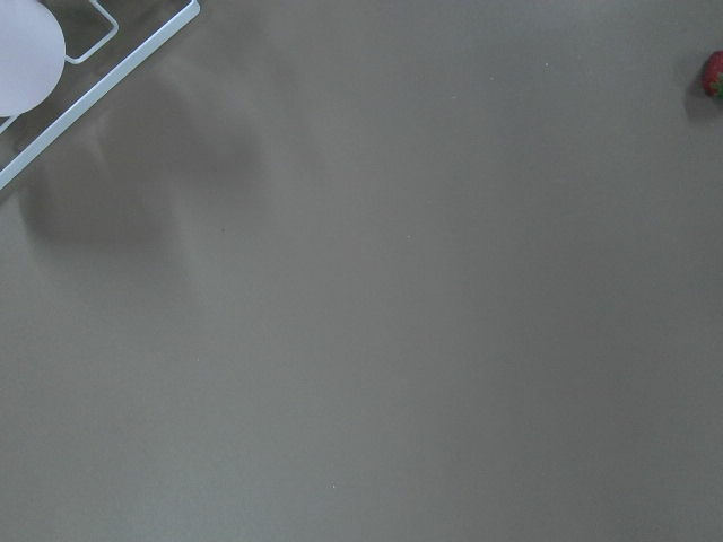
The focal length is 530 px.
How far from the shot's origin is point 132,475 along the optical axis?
14.32 inches

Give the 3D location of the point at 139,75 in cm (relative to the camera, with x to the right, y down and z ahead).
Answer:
(-16.1, -14.4, 37.9)

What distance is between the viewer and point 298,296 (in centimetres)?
37.1

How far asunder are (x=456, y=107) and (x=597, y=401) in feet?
0.759

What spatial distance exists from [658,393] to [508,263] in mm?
140

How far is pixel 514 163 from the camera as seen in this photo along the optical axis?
1.235ft

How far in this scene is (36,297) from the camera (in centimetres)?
37.1

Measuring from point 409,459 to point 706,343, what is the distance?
22.7cm

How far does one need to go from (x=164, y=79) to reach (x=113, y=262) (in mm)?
136

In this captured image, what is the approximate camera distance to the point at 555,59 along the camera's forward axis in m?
0.381

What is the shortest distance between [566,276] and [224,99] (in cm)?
27.6

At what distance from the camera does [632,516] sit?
0.365 meters

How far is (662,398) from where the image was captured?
372 millimetres

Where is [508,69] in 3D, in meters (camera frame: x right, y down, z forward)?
(0.106, -0.148, 0.379)

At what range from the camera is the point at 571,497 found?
0.367 m

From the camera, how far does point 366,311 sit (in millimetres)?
371

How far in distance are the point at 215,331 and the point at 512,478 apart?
0.762 feet

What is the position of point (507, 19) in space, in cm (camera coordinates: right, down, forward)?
(10.6, -18.5, 38.0)
